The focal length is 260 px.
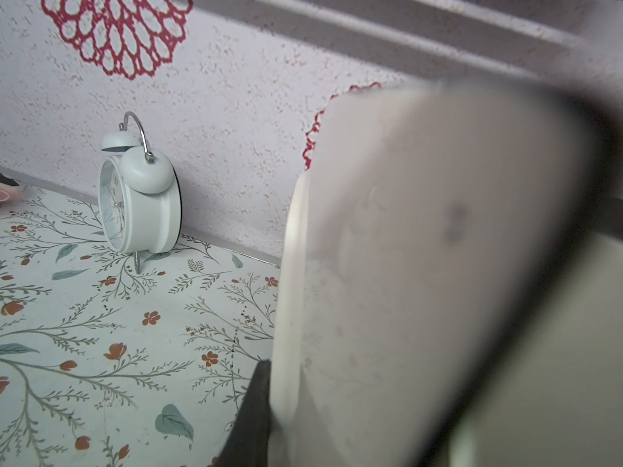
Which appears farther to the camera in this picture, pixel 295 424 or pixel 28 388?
pixel 28 388

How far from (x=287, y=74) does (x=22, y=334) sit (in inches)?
14.26

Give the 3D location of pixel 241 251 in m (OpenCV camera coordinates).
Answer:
(-0.107, 0.025, 0.389)

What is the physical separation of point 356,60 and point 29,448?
0.428 meters

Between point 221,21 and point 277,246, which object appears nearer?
point 221,21

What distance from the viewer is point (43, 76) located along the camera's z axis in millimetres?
334

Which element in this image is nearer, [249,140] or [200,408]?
[200,408]

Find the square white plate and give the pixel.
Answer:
(425, 263)

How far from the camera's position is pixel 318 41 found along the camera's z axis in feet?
0.991

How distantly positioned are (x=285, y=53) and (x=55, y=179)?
42.6cm

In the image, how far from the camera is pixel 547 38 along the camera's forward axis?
0.948 feet

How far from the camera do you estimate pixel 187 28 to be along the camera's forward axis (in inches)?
11.90

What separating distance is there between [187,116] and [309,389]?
0.378 metres

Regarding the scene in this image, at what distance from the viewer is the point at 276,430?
0.213ft

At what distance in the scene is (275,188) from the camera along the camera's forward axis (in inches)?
15.34

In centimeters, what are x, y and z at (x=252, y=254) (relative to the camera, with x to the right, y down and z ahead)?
(-9.0, 3.0, 38.9)

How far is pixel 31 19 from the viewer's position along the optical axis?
30.4cm

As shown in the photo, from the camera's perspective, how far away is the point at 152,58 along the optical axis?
31.9 centimetres
